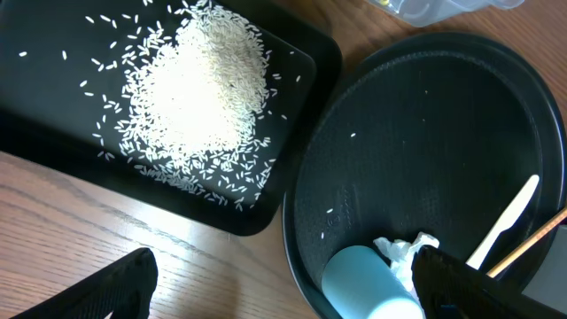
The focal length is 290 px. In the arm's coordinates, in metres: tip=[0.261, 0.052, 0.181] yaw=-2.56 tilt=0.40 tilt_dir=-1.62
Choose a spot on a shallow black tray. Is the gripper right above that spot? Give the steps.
Shallow black tray: pixel (35, 115)
Spot straight below the gripper: (237, 169)
Offset right in the picture: about -0.163 m
Offset up in the picture: about 0.049 m
Picture right, in the arm's axes = (cos(yaw), sin(yaw)) = (cos(-2.56), sin(-2.56)) = (-0.836, -0.549)
Picture up, in the arm's axes = (-sin(yaw), cos(yaw)) = (0.549, -0.836)
Move = offset right * picture right + offset up * picture up = -0.163 * (-0.836, -0.549) + 0.049 * (0.549, -0.836) = (0.163, 0.049) m
Goal = tip + move = (0.261, 0.052) + (0.163, 0.049) = (0.424, 0.101) m
Length of the move = sqrt(0.163^2 + 0.049^2) = 0.170 m
Lined up (within 0.02 m)? 0.170 >= 0.02, so no
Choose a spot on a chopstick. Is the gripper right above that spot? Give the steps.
Chopstick: pixel (532, 239)
Spot straight below the gripper: (237, 169)
Offset right in the picture: about 0.364 m
Offset up in the picture: about -0.099 m
Picture right, in the arm's axes = (cos(yaw), sin(yaw)) = (cos(-2.56), sin(-2.56)) = (-0.836, -0.549)
Picture up, in the arm's axes = (-sin(yaw), cos(yaw)) = (0.549, -0.836)
Move = offset right * picture right + offset up * picture up = 0.364 * (-0.836, -0.549) + (-0.099) * (0.549, -0.836) = (-0.359, -0.117) m
Goal = tip + move = (0.261, 0.052) + (-0.359, -0.117) = (-0.098, -0.065) m
Length of the move = sqrt((-0.359)^2 + (-0.117)^2) = 0.378 m
Lined up (within 0.02 m)? 0.378 >= 0.02, so no
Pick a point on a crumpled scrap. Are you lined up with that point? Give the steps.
Crumpled scrap: pixel (403, 252)
Spot straight below the gripper: (237, 169)
Offset right in the picture: about 0.176 m
Offset up in the picture: about -0.096 m
Picture right, in the arm's axes = (cos(yaw), sin(yaw)) = (cos(-2.56), sin(-2.56)) = (-0.836, -0.549)
Picture up, in the arm's axes = (-sin(yaw), cos(yaw)) = (0.549, -0.836)
Move = offset right * picture right + offset up * picture up = 0.176 * (-0.836, -0.549) + (-0.096) * (0.549, -0.836) = (-0.200, -0.016) m
Goal = tip + move = (0.261, 0.052) + (-0.200, -0.016) = (0.061, 0.036) m
Length of the move = sqrt((-0.200)^2 + (-0.016)^2) = 0.201 m
Lined up (within 0.02 m)? 0.201 >= 0.02, so no
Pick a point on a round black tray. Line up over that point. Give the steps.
Round black tray: pixel (425, 133)
Spot straight below the gripper: (237, 169)
Offset right in the picture: about 0.207 m
Offset up in the picture: about 0.034 m
Picture right, in the arm's axes = (cos(yaw), sin(yaw)) = (cos(-2.56), sin(-2.56)) = (-0.836, -0.549)
Picture up, in the arm's axes = (-sin(yaw), cos(yaw)) = (0.549, -0.836)
Move = offset right * picture right + offset up * picture up = 0.207 * (-0.836, -0.549) + 0.034 * (0.549, -0.836) = (-0.154, -0.142) m
Goal = tip + move = (0.261, 0.052) + (-0.154, -0.142) = (0.107, -0.090) m
Length of the move = sqrt((-0.154)^2 + (-0.142)^2) = 0.209 m
Lined up to begin with (within 0.02 m)? 0.209 >= 0.02, so no
